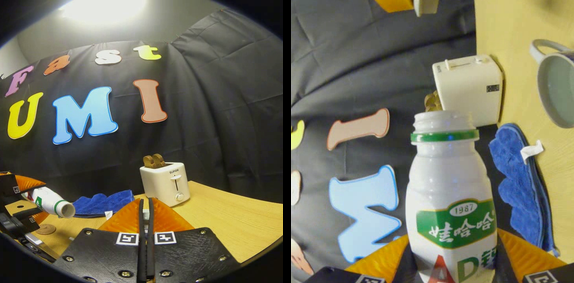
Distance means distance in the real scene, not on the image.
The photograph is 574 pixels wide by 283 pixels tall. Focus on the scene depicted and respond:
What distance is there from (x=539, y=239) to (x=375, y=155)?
24.23 inches

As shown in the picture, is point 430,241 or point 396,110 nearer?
point 430,241

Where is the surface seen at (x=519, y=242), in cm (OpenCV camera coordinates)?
(6.1, 8.2, 9.7)

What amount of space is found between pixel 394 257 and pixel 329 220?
685 millimetres

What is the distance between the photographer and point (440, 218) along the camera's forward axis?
0.270 ft

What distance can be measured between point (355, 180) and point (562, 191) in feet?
2.152

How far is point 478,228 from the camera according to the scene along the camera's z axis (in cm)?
8.5

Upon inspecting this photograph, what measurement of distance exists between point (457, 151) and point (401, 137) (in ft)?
1.958

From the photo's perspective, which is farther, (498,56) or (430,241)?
(498,56)

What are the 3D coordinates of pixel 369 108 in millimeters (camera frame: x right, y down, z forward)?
(-298, -178, 788)

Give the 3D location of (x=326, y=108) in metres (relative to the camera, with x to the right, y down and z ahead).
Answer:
(-0.606, -0.222, 0.870)

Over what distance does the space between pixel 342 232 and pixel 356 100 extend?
0.693 meters

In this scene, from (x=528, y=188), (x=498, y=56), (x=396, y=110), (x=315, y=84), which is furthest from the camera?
(x=315, y=84)

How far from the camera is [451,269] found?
7.9cm

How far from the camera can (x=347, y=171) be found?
65.8 cm

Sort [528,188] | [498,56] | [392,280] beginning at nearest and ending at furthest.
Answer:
[392,280]
[528,188]
[498,56]

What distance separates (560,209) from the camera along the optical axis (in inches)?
9.64

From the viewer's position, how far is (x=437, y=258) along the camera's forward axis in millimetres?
83

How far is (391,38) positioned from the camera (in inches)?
31.02

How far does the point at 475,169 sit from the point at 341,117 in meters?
0.877

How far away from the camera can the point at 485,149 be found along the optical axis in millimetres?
592

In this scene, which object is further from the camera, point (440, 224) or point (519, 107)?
point (519, 107)

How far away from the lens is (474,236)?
0.084 meters
